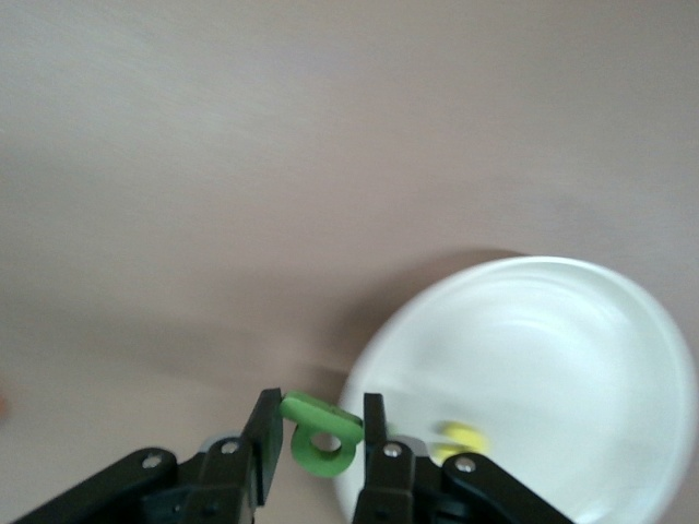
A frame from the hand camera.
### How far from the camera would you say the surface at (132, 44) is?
About 198 millimetres.

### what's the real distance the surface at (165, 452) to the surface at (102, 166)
About 151 millimetres.

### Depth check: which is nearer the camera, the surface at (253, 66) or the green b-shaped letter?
The green b-shaped letter.

